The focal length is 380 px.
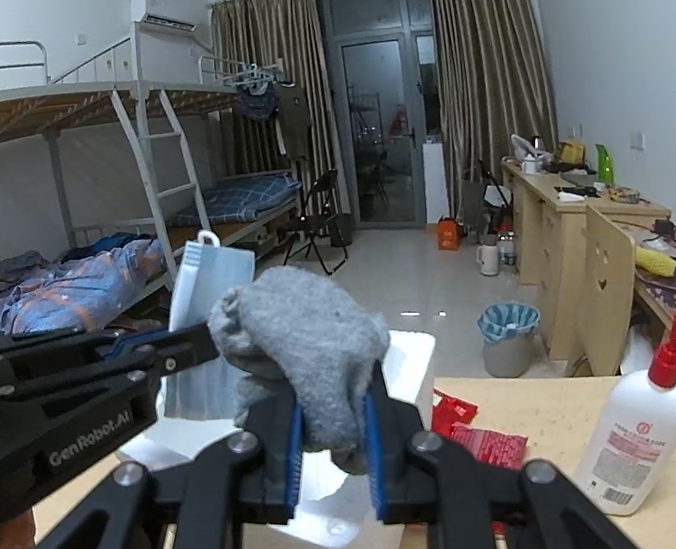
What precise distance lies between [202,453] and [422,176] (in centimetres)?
370.7

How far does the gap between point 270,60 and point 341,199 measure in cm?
162.3

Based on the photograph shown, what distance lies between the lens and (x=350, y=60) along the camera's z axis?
131.47 inches

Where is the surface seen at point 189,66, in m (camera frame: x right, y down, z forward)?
(-1.504, -2.124, 3.224)

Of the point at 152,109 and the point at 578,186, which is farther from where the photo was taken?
the point at 152,109

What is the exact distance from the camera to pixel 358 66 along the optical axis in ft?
10.977

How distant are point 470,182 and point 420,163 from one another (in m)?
0.791

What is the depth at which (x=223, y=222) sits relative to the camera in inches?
117.78

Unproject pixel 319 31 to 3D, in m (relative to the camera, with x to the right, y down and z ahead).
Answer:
(-0.173, -2.357, 3.130)

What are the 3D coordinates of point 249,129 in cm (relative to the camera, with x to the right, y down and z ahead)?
(-92.7, -151.4, 368.4)

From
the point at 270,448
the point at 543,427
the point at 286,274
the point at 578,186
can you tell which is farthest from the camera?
the point at 578,186

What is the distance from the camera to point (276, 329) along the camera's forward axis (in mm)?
103

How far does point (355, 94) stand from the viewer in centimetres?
346.4

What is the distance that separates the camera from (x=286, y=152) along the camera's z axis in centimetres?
325.4

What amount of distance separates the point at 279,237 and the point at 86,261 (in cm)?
215.3

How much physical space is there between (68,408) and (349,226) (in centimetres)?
345.5

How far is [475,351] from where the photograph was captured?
5.692 feet

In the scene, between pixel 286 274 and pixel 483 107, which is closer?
pixel 286 274

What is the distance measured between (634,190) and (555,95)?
5.633ft

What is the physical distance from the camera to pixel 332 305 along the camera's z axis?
116 mm

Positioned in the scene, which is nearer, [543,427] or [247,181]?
[543,427]

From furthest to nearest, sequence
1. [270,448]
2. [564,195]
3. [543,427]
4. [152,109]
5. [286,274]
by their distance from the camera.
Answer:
[152,109] → [564,195] → [543,427] → [286,274] → [270,448]

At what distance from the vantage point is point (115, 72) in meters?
2.382
